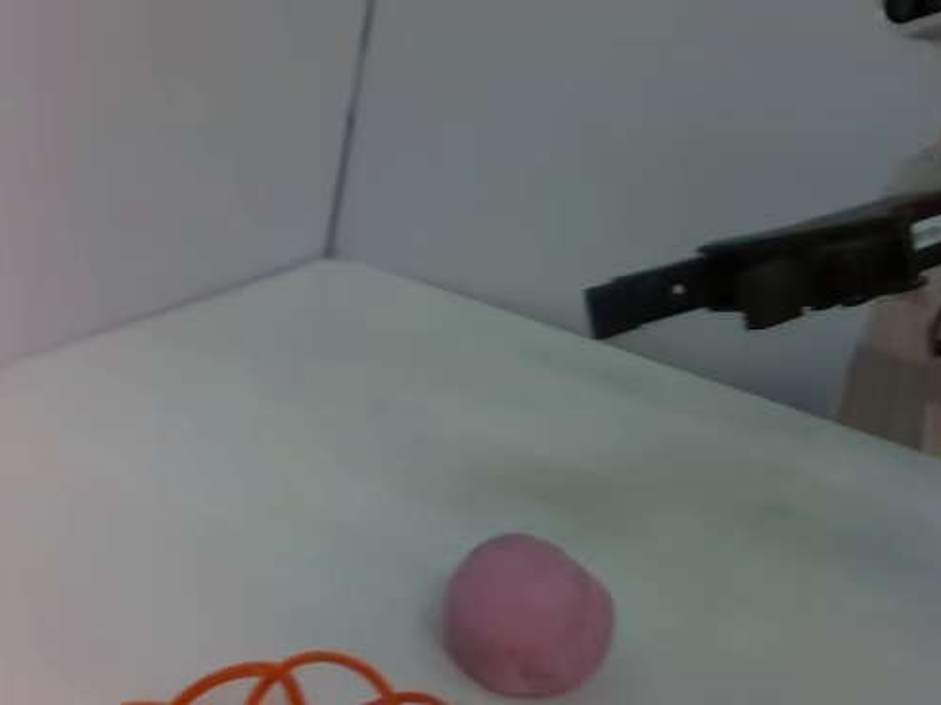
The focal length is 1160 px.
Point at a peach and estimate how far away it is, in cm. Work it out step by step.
Position in the image: (527, 614)
Edge pixels: (458, 567), (592, 674)
Size in the image = √((592 − 458)² + (674 − 567)²) = 171 px
True size ≈ 6.2 cm
Depth = focal length × true size ÷ size in the image = 1160 × 6.2 ÷ 171 = 42.1 cm
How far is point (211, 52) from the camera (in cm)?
64.2
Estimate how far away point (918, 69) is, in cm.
69.9
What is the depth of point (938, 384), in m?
2.447
